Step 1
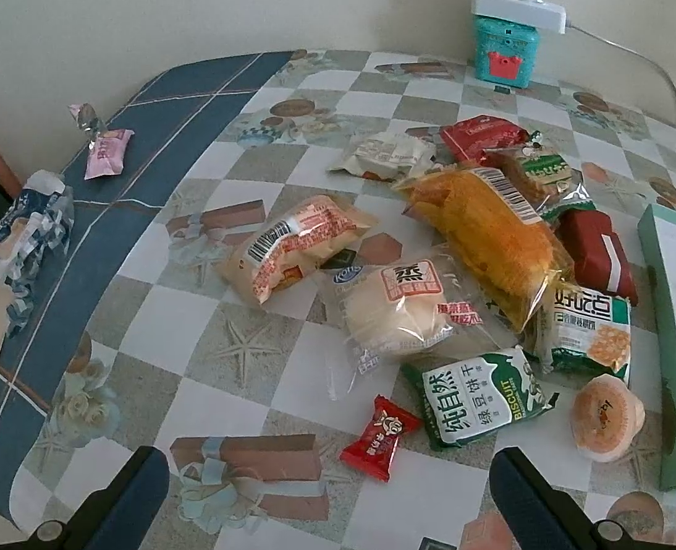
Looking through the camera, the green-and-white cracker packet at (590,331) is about 19 centimeters away.
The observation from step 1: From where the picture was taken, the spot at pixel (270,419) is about 21 centimeters away.
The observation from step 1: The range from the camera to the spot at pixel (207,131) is 41 centimeters.
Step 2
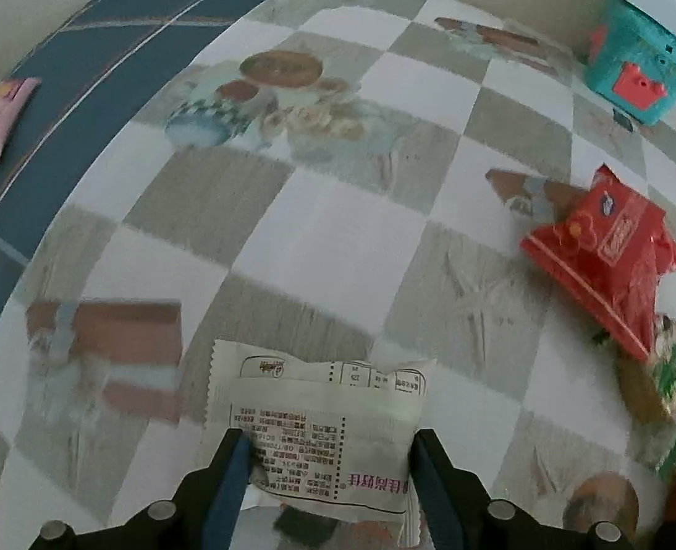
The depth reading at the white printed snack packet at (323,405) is 11 centimeters.
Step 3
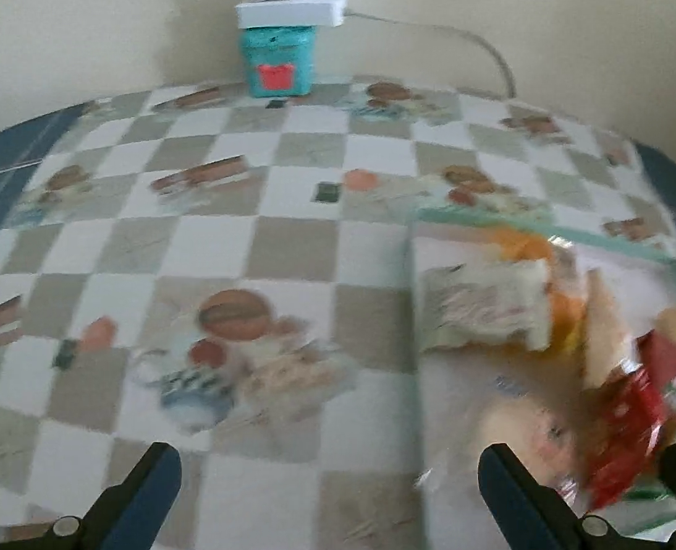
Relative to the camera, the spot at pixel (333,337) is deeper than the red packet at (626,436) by 10 centimeters.
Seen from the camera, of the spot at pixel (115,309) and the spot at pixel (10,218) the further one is the spot at pixel (10,218).
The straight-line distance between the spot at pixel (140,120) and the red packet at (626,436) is 54 centimeters.
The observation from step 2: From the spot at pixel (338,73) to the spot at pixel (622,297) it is 19 centimeters.
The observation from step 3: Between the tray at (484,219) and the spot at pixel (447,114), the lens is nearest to the tray at (484,219).
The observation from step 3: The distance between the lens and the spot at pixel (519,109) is 42 centimeters.
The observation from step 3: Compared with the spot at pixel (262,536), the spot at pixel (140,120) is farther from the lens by 23 centimeters.
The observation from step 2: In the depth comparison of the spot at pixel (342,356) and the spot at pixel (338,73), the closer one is the spot at pixel (342,356).
